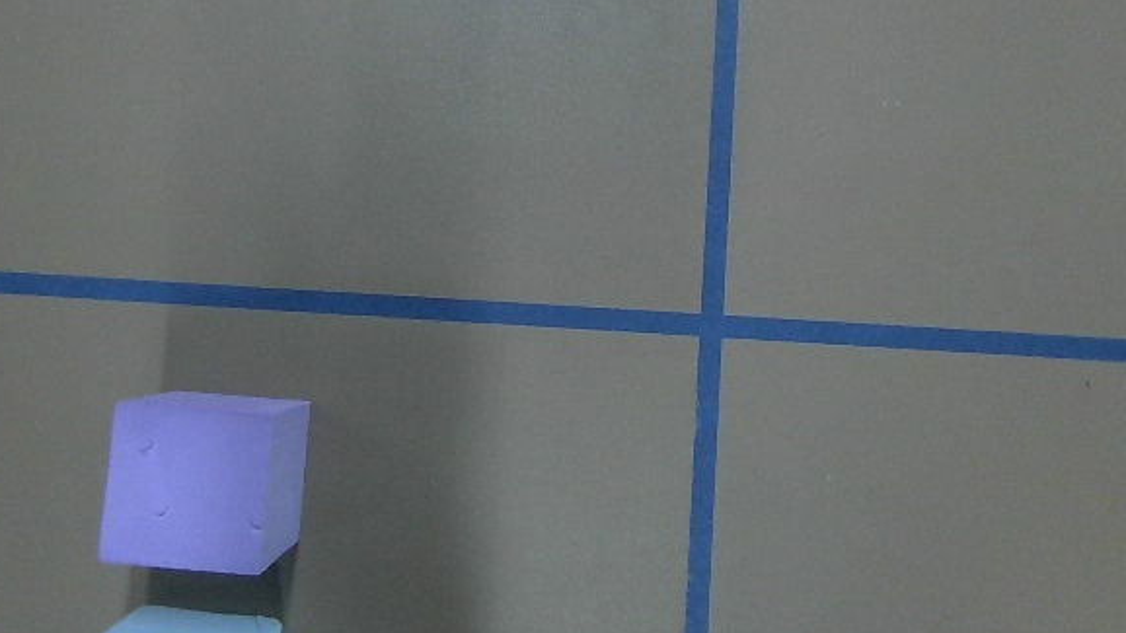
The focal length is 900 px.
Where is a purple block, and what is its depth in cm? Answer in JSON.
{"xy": [205, 468], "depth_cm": 33.8}
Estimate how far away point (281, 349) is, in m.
0.401
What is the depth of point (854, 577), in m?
0.388
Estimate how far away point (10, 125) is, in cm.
41.1
